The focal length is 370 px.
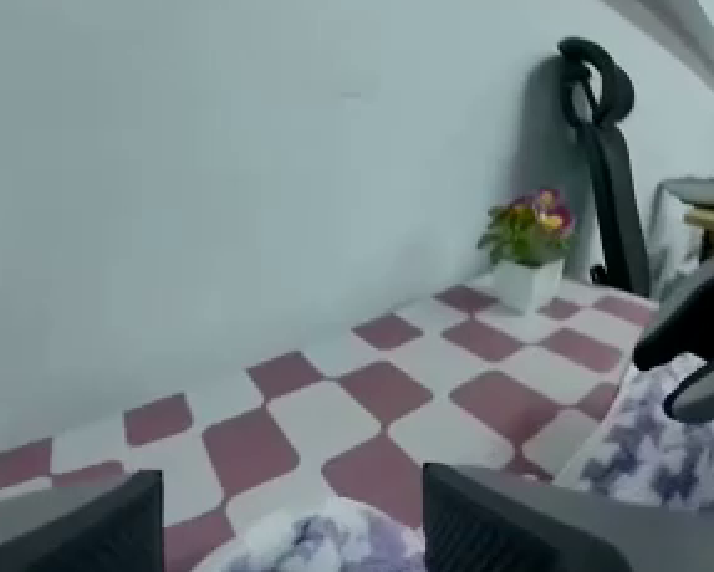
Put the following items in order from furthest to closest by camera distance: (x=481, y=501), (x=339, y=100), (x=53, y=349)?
(x=339, y=100) > (x=53, y=349) > (x=481, y=501)

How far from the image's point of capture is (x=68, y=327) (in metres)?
0.32

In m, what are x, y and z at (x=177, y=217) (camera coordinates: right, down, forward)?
(-0.185, -0.072, 0.358)

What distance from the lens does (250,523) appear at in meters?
0.22

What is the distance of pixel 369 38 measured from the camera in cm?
43.2

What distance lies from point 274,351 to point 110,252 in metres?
0.23

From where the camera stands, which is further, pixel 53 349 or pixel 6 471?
pixel 53 349

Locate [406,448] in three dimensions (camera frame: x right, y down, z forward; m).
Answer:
(0.040, 0.126, 0.278)

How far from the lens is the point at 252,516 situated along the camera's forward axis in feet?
0.73

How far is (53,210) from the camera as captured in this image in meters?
0.28

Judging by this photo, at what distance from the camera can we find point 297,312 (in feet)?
1.56

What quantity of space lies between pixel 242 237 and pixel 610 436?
1.306ft

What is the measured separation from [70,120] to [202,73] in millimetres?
140

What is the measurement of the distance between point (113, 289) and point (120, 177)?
116mm

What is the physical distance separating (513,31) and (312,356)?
658mm

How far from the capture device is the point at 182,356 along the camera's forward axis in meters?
0.40

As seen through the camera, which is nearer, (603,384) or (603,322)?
(603,384)

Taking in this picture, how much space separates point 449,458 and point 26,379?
0.42 meters

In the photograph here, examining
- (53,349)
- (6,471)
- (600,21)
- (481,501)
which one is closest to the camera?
(481,501)

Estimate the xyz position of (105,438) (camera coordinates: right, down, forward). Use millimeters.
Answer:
(-224, 142, 279)

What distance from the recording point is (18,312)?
0.926 feet

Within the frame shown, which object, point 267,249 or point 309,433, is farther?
point 267,249

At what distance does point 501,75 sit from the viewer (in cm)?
59.4
